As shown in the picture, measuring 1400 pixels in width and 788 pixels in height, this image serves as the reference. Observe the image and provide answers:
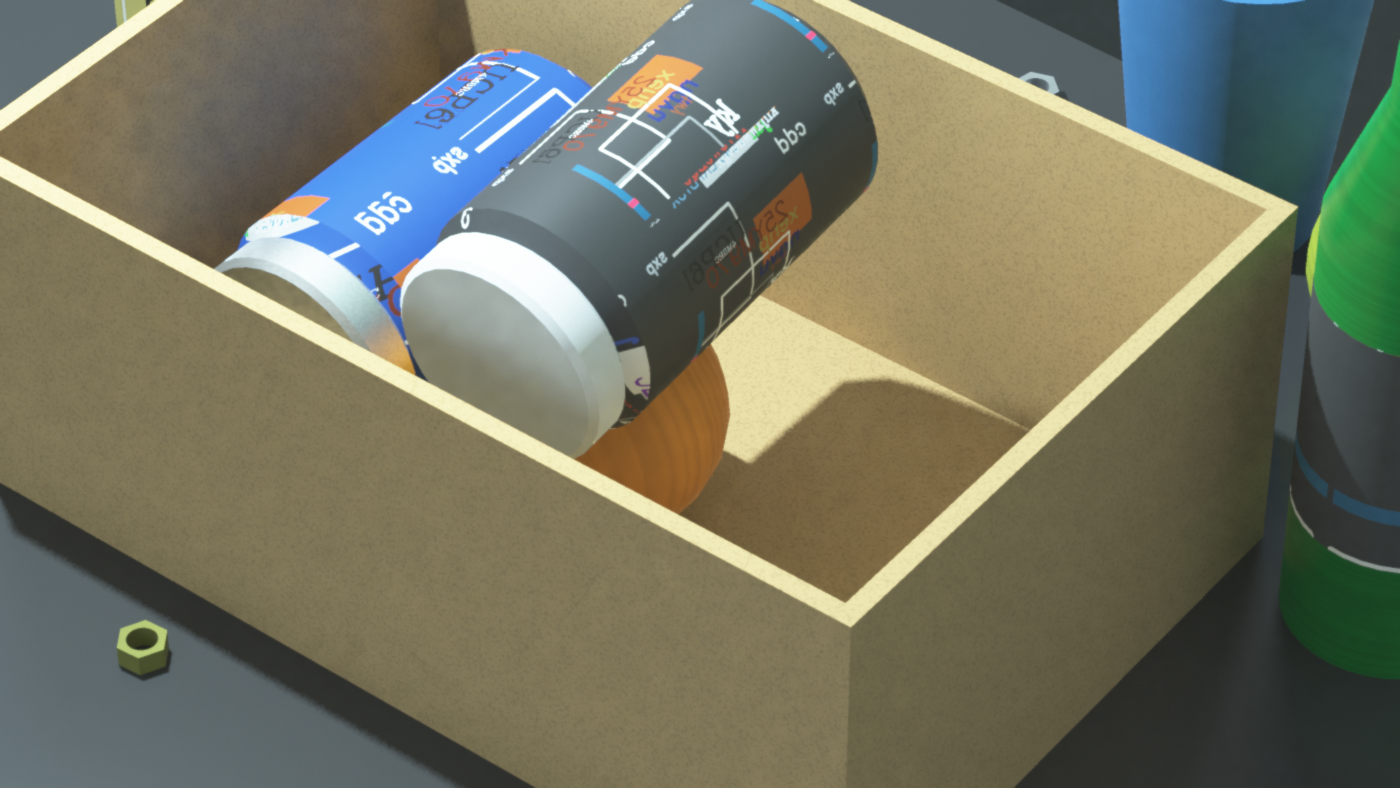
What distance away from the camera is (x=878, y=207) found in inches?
54.68

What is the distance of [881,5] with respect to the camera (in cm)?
155.5

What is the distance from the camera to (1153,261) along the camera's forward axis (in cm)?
132.9

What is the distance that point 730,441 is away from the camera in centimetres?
139.6

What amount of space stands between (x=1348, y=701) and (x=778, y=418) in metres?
0.189

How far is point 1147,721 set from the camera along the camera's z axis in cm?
131.7

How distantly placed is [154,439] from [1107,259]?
0.869ft

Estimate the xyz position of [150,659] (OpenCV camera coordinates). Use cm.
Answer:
(-14.9, 7.2, 132.8)

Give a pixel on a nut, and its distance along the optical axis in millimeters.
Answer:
[141,638], 1337 millimeters

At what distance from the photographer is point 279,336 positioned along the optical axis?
1259 millimetres

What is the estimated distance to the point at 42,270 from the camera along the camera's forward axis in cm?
131.3

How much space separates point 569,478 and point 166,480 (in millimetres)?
164

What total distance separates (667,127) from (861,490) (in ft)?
0.504

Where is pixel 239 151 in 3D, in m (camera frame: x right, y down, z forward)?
(-0.133, -0.070, 1.412)

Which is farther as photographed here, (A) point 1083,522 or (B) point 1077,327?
(B) point 1077,327

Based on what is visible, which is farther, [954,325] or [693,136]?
[954,325]

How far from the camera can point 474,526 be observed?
125.0 centimetres
